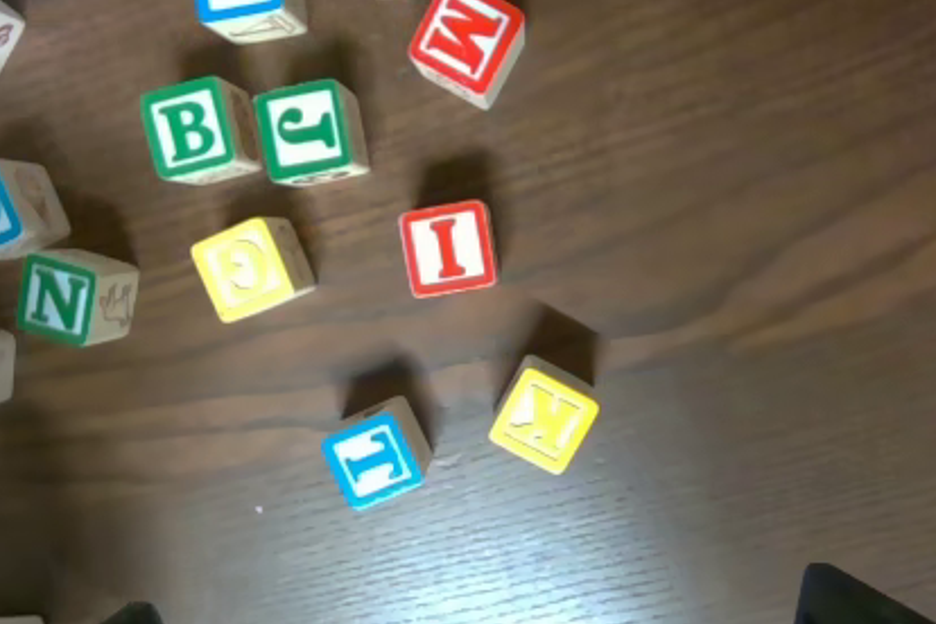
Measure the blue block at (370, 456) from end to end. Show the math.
Actual span ≈ 3.0 cm
Opposite edges: (355, 426), (391, 497)
Span in pixels = √((391 − 355)² + (497 − 426)²) = 80 px
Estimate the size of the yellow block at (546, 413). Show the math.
Actual span ≈ 3.4 cm
Opposite edges: (524, 459), (567, 374)
Span in pixels = √((567 − 524)² + (459 − 374)²) = 95 px
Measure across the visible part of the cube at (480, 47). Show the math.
Actual span ≈ 3.2 cm
Opposite edges: (426, 17), (511, 64)
Span in pixels = √((511 − 426)² + (64 − 17)²) = 97 px
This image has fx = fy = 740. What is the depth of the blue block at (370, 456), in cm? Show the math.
Depth = focal length × actual span ÷ span in pixels = 740 × 3.0 ÷ 80 = 27.8 cm
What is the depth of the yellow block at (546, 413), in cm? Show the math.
Depth = focal length × actual span ÷ span in pixels = 740 × 3.4 ÷ 95 = 26.5 cm
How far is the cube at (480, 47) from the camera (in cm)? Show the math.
Depth = focal length × actual span ÷ span in pixels = 740 × 3.2 ÷ 97 = 24.4 cm
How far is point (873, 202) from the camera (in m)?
0.27
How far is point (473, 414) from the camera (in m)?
0.30
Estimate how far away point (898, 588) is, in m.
0.29
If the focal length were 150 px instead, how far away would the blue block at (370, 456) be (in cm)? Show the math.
Depth = focal length × actual span ÷ span in pixels = 150 × 3.0 ÷ 80 = 5.6 cm
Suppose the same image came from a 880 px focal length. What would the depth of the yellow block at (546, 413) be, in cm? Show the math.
Depth = focal length × actual span ÷ span in pixels = 880 × 3.4 ÷ 95 = 31.5 cm
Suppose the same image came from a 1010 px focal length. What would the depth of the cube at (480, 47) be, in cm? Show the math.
Depth = focal length × actual span ÷ span in pixels = 1010 × 3.2 ÷ 97 = 33.3 cm
